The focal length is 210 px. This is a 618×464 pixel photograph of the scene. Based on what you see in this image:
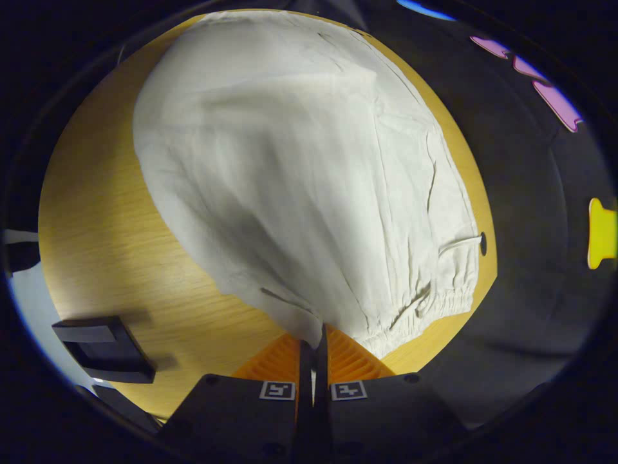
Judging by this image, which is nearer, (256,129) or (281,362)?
(281,362)

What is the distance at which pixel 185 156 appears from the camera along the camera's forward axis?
0.116m

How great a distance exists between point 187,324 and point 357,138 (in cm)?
22.7

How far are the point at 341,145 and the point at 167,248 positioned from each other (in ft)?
0.546

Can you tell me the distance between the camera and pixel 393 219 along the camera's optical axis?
0.180m

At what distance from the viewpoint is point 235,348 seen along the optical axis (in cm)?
12.0

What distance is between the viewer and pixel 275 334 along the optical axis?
134 mm

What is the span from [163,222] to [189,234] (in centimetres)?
2.7

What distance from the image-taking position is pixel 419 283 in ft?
0.601

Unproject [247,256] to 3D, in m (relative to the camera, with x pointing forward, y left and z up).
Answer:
(0.128, 0.040, -0.017)

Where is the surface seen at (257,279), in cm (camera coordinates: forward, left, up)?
(12.7, 3.3, -3.4)

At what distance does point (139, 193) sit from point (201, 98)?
103mm

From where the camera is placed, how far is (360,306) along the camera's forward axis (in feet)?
0.507

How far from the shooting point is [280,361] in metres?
0.084

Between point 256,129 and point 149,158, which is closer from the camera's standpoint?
point 149,158

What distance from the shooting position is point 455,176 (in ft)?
0.862

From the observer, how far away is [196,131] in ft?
0.396

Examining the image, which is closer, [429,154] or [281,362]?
[281,362]

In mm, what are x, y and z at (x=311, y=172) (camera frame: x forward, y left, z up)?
(153, -2, 52)

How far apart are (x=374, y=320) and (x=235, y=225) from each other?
5.64 inches

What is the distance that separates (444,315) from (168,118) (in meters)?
0.374

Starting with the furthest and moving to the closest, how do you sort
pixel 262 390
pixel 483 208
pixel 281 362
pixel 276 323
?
pixel 483 208 > pixel 276 323 > pixel 281 362 > pixel 262 390

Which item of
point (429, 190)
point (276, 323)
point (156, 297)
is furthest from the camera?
point (429, 190)
